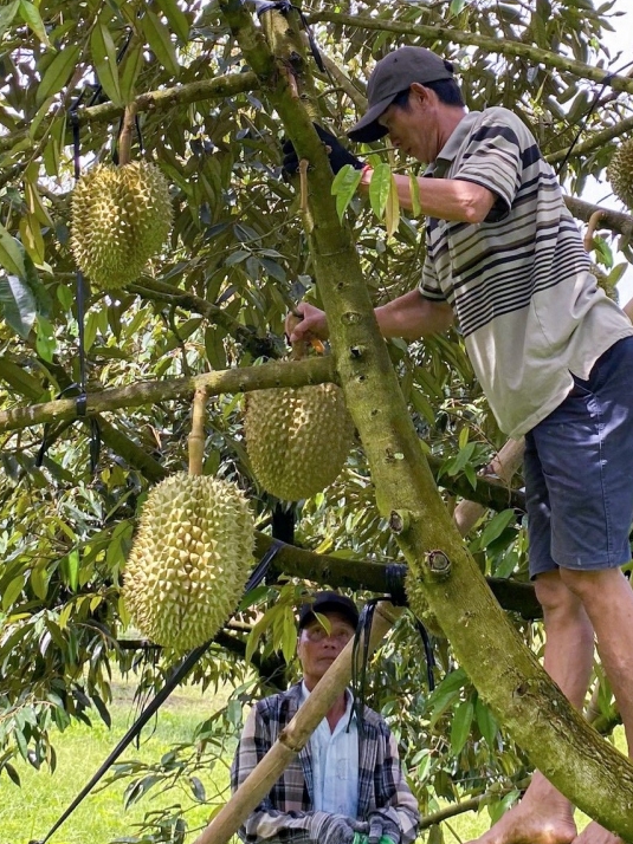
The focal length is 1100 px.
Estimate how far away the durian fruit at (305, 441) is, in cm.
195.9
